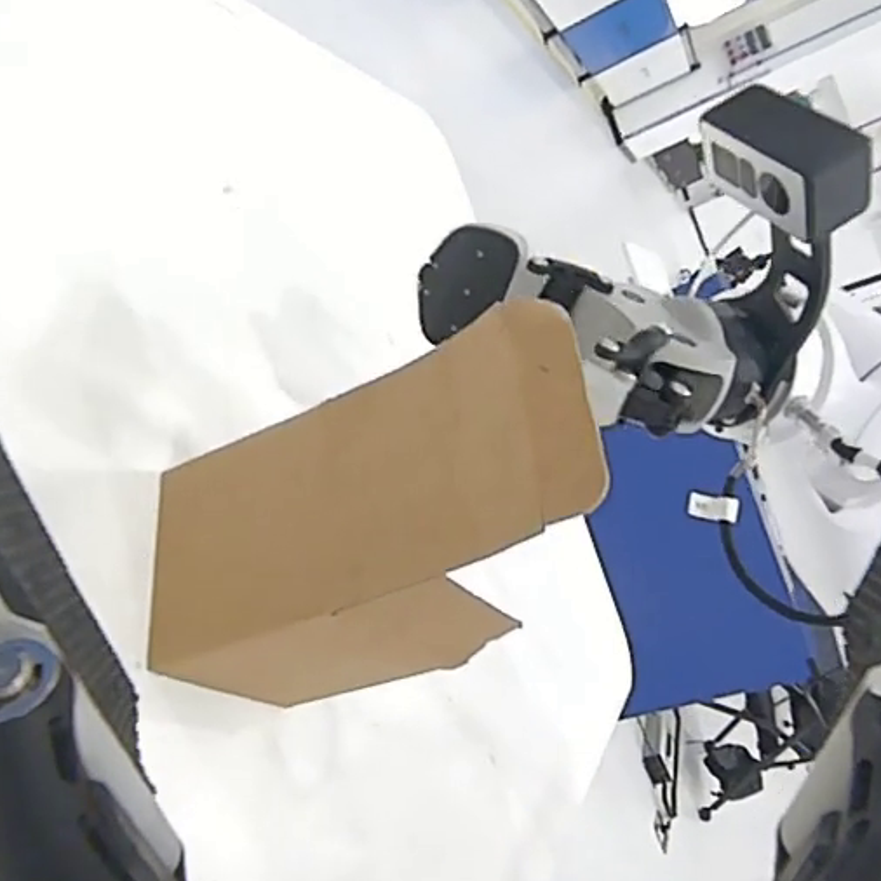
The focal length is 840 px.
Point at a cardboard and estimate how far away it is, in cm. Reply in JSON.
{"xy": [312, 544], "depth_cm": 28.1}
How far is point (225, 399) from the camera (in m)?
0.385
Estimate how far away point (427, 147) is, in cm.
77.1
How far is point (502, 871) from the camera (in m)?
0.466
